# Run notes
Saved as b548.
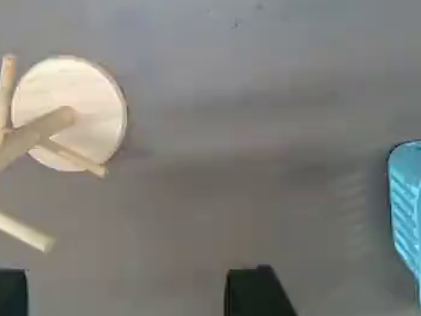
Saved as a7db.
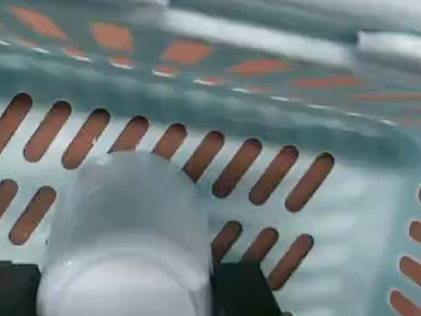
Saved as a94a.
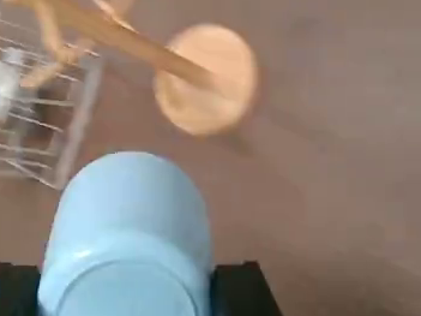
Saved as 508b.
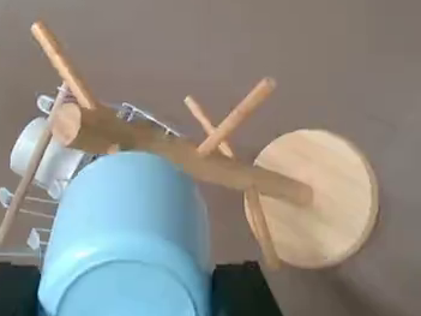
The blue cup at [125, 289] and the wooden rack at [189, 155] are 21.2 cm apart.
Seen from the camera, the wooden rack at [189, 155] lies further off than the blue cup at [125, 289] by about 20.8 cm.
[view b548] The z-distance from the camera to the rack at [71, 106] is 56.7 cm.
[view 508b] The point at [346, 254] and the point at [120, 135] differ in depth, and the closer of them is the point at [120, 135].
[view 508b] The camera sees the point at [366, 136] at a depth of 50.6 cm.
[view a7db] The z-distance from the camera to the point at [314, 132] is 22.8 cm.
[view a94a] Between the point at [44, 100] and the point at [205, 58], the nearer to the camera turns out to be the point at [205, 58].
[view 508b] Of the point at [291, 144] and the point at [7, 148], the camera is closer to the point at [291, 144].
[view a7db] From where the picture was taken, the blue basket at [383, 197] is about 24.1 cm away.
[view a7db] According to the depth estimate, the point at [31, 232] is 21.8 cm from the camera.
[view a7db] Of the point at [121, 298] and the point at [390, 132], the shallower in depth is the point at [121, 298].
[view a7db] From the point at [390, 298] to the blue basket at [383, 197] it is 4.8 cm.
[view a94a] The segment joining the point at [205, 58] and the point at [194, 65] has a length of 4.3 cm.
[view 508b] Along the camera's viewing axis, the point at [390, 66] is 50.3 cm out.
